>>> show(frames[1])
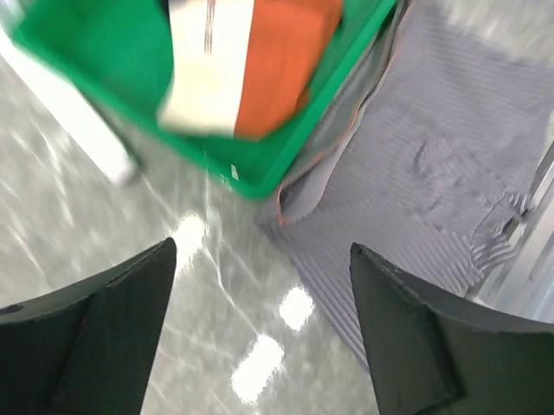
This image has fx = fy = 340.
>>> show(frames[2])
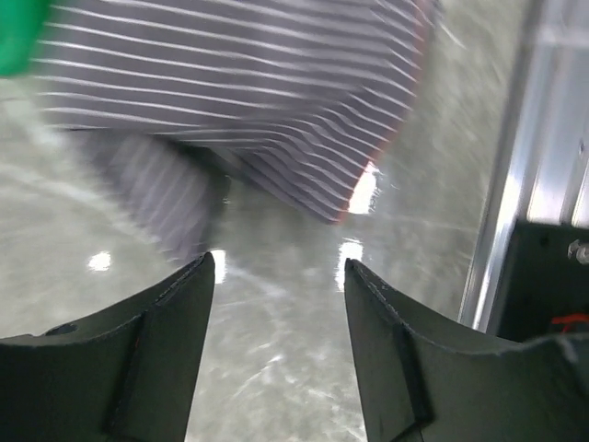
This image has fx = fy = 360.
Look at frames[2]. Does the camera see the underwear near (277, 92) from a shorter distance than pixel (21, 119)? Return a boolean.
True
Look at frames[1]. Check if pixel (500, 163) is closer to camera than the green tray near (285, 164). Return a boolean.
False
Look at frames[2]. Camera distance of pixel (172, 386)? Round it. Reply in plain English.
10 cm, roughly.
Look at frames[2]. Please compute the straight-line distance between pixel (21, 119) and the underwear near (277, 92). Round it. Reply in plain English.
I get 16 cm.
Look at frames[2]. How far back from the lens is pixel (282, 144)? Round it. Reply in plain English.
Depth: 19 cm.
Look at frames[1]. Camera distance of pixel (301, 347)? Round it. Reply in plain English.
Roughly 33 cm from the viewpoint.
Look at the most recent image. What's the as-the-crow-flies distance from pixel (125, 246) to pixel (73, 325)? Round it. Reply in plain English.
That's roughly 15 cm.
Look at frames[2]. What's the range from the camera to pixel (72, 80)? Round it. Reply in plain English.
The depth is 14 cm.
